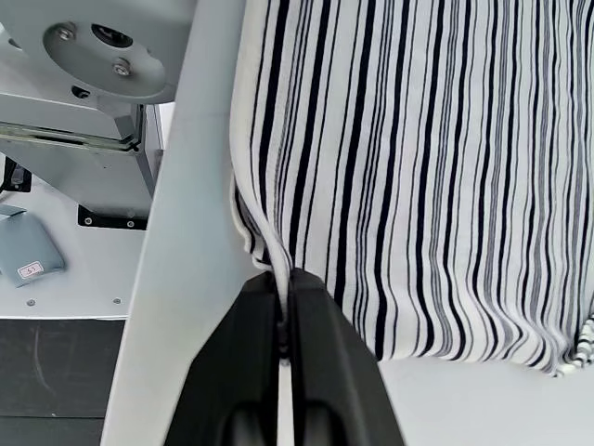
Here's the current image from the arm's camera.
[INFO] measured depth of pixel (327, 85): 0.126 m
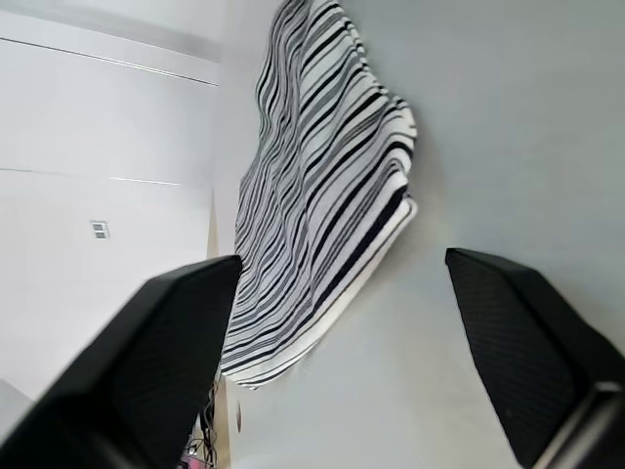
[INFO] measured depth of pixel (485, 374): 0.080 m
